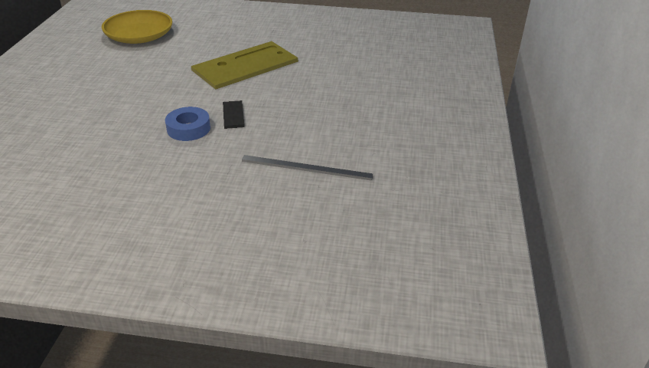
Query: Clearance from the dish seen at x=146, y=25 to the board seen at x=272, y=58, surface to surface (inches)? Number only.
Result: 4.9
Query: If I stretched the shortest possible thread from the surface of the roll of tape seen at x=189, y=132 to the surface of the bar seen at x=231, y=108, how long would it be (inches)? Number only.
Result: 0.8
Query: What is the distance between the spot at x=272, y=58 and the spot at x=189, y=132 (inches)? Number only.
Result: 10.4
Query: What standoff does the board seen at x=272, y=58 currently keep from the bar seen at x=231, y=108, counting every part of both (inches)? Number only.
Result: 2.0
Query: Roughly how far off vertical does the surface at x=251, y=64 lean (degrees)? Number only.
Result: 90
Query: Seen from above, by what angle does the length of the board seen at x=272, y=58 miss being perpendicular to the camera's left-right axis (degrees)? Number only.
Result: 52
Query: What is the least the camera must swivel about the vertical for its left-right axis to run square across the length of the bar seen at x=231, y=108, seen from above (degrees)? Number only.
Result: 10
